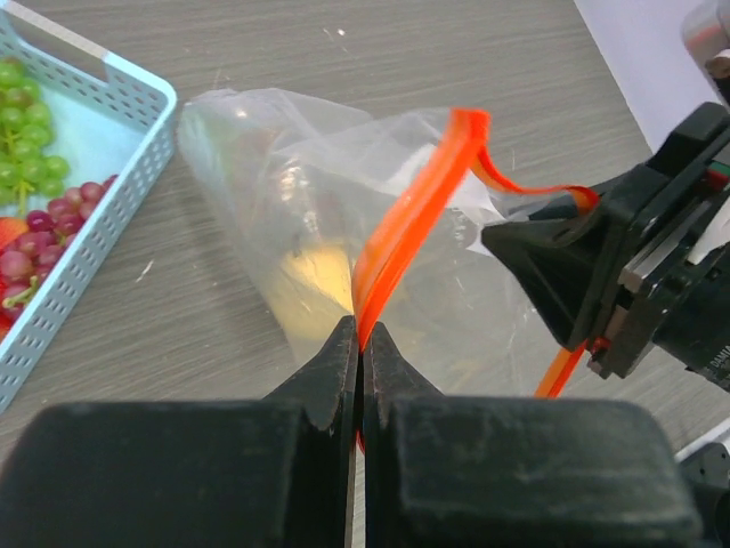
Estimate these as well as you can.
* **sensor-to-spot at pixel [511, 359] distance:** 480 mm
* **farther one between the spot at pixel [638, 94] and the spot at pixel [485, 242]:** the spot at pixel [638, 94]
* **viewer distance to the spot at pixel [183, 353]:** 389 mm
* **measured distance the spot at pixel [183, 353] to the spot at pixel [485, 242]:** 281 mm
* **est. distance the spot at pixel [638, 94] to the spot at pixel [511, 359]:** 468 mm
